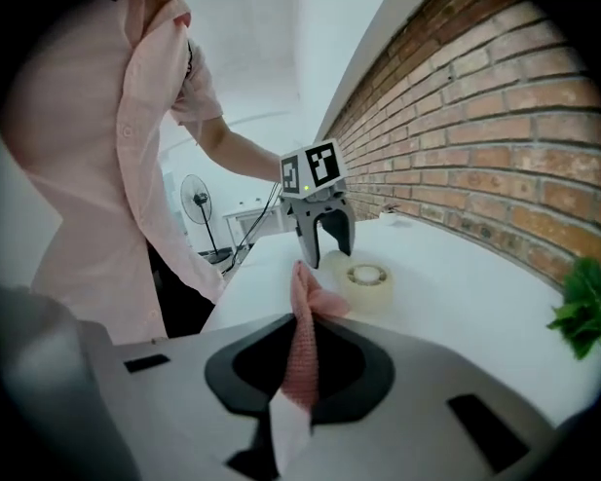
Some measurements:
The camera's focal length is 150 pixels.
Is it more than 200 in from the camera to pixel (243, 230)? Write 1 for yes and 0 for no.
0
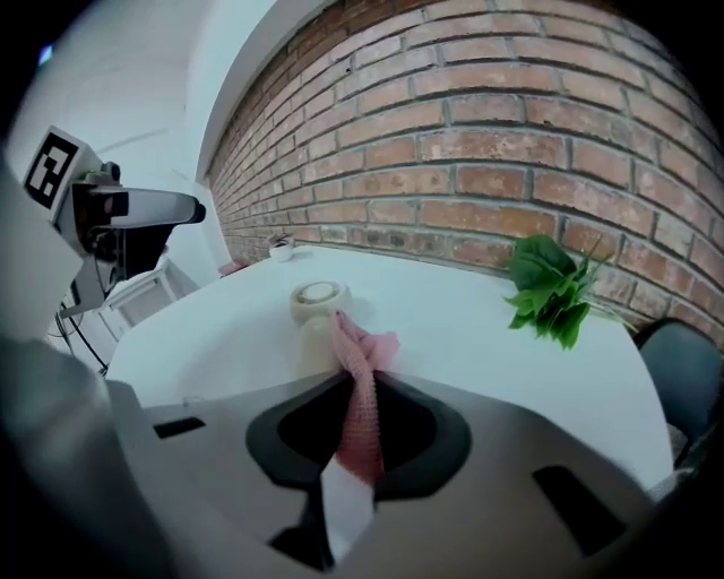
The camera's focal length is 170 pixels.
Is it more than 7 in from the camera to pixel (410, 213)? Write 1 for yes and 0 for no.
1
